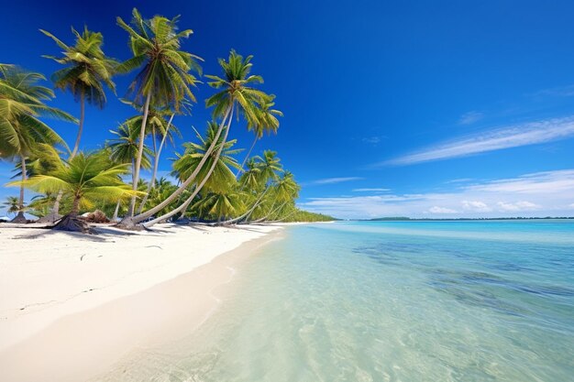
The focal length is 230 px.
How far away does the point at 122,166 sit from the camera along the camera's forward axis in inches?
412

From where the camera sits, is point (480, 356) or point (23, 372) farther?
point (480, 356)

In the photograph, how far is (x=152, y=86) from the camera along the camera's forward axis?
13.8 meters

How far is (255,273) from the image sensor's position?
6879 mm

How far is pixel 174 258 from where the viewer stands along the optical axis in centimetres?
767

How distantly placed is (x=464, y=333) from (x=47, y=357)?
17.7 feet

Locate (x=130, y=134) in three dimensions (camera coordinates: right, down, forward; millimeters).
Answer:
(-12473, -4536, 18094)

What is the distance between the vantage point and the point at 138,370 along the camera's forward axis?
2.34m

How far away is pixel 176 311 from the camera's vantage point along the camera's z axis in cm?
384

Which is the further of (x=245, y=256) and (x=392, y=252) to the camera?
(x=392, y=252)

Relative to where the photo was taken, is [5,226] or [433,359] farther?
[5,226]

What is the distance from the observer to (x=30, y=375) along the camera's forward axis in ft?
6.98

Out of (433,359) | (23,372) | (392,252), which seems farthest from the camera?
(392,252)

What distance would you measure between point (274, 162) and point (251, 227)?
413 inches

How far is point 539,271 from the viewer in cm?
791

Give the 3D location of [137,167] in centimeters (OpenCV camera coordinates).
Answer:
(-877, -140, 1334)

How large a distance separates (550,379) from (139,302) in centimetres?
577

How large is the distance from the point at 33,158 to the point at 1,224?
33.6ft

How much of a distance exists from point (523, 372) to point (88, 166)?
12.5m

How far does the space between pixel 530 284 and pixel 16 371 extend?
33.7 feet

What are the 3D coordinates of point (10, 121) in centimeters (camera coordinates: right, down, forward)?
(-1452, -366, 1191)

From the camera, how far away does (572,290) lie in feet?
18.8

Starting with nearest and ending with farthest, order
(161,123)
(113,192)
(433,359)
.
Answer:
(433,359) → (113,192) → (161,123)
